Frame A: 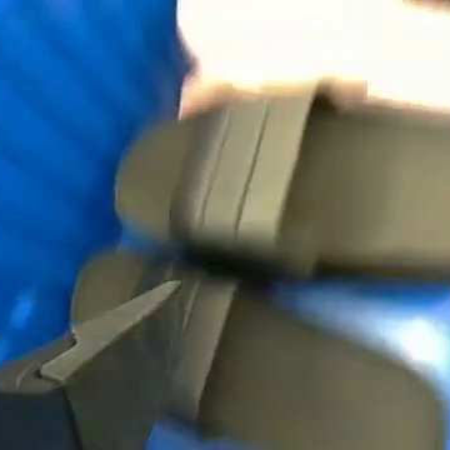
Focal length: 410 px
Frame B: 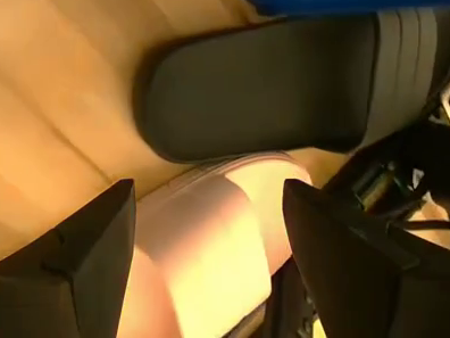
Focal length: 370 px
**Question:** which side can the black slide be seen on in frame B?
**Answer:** right

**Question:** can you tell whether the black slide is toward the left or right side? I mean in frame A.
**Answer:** right

